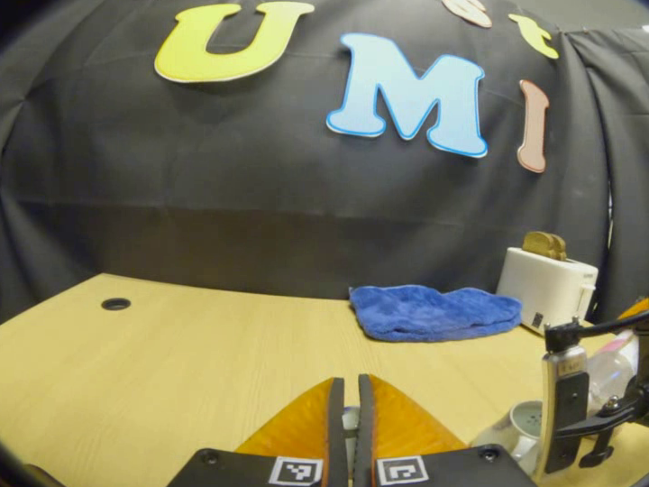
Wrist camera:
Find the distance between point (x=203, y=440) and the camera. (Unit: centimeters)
16.5
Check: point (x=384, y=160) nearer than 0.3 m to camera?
nope
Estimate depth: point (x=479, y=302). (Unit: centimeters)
52.6
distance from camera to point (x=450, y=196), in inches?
22.5
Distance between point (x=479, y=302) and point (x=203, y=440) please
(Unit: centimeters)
55.8
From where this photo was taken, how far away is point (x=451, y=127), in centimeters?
54.4
